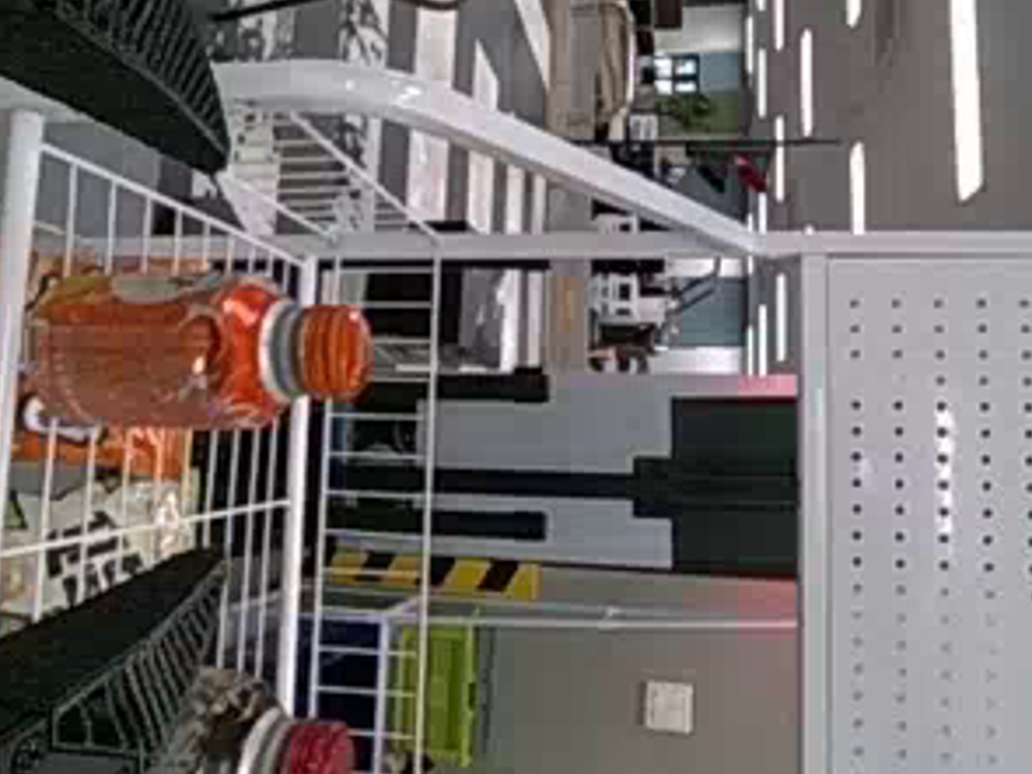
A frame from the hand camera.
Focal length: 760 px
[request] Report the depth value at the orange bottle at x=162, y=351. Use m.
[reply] 0.285 metres.
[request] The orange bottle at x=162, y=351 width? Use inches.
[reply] 2.4 inches.
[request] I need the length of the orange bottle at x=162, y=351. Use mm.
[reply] 133 millimetres.
